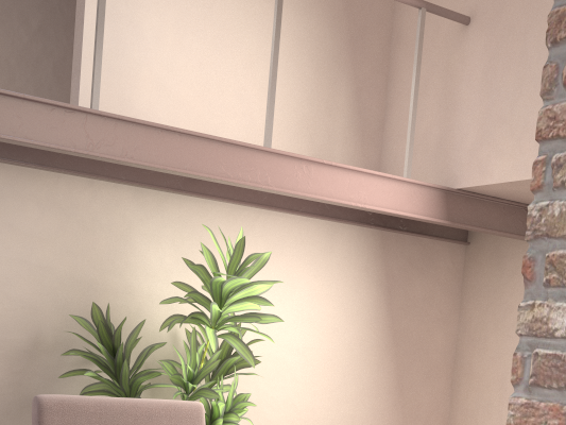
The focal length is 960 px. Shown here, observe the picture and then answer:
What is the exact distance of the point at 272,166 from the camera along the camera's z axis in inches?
201

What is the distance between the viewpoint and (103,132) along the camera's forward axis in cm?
472

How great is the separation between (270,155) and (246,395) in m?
1.24

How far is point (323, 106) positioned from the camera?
6.21 meters

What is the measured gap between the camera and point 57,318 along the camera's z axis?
526 centimetres

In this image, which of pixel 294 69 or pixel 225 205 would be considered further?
pixel 294 69

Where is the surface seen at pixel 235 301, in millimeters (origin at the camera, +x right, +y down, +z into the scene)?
(-244, 453, 5005)

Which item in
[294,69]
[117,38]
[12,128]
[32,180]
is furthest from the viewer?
[294,69]

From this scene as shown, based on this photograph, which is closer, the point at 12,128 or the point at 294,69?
the point at 12,128

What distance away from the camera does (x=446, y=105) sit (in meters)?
5.84

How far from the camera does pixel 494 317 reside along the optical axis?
20.2 ft

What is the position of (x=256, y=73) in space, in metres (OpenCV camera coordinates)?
(-0.14, -0.78, 6.02)

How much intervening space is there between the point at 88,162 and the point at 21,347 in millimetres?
1034

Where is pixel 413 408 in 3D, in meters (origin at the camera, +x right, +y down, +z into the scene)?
(0.86, 1.28, 6.28)

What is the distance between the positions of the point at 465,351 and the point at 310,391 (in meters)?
1.16

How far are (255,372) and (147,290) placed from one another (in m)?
0.81

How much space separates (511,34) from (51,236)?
2666 millimetres

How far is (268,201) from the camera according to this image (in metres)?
5.87

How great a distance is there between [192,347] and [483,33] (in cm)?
243

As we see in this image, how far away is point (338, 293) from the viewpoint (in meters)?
6.06

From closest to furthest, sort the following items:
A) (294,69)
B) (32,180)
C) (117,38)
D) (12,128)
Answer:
(12,128), (32,180), (117,38), (294,69)

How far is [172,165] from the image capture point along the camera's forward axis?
4863 mm

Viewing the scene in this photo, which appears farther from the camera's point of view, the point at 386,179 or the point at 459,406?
the point at 459,406
